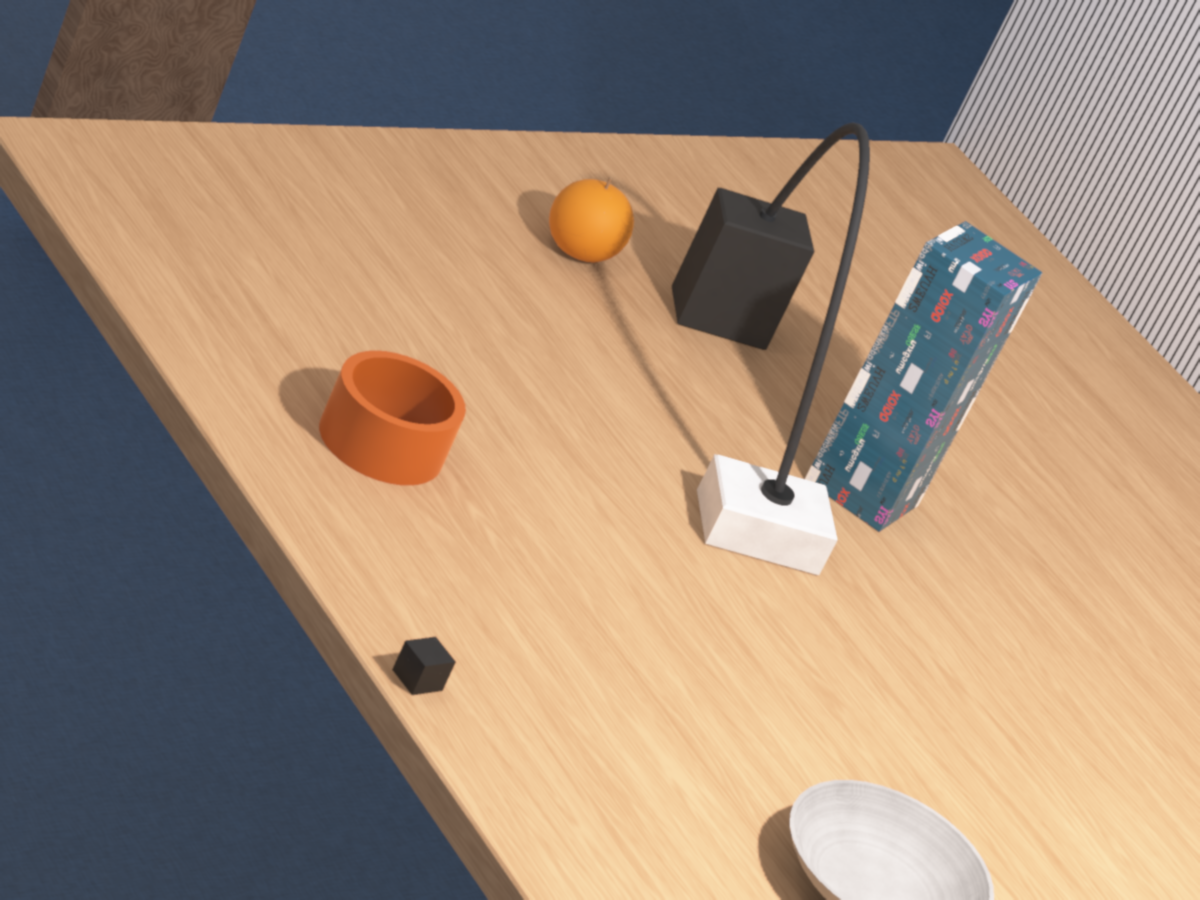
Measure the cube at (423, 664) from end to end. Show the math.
True span ≈ 4.1 cm
Edge pixels: (405, 641), (442, 690)
Apparent span = √((442 − 405)² + (690 − 641)²) = 61 px
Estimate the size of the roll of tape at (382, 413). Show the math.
True span ≈ 9.1 cm
Edge pixels: (331, 392), (452, 443)
Apparent span = √((452 − 331)² + (443 − 392)²) = 131 px
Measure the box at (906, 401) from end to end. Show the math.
True span ≈ 23.2 cm
Edge pixels: (849, 510), (993, 240)
Apparent span = √((993 − 849)² + (510 − 240)²) = 306 px
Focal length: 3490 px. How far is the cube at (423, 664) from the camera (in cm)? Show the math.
Depth = focal length × true span ÷ apparent span = 3490 × 4.1 ÷ 61 = 234.6 cm
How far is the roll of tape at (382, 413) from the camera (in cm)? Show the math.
Depth = focal length × true span ÷ apparent span = 3490 × 9.1 ÷ 131 = 242.4 cm
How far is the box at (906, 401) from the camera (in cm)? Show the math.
Depth = focal length × true span ÷ apparent span = 3490 × 23.2 ÷ 306 = 264.6 cm
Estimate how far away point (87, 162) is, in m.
2.611
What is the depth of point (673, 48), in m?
5.263
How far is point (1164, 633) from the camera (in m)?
2.652
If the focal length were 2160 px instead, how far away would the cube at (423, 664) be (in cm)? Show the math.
Depth = focal length × true span ÷ apparent span = 2160 × 4.1 ÷ 61 = 145.2 cm
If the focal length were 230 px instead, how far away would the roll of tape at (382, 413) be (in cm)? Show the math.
Depth = focal length × true span ÷ apparent span = 230 × 9.1 ÷ 131 = 16.0 cm
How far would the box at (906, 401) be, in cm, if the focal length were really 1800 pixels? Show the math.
Depth = focal length × true span ÷ apparent span = 1800 × 23.2 ÷ 306 = 136.5 cm
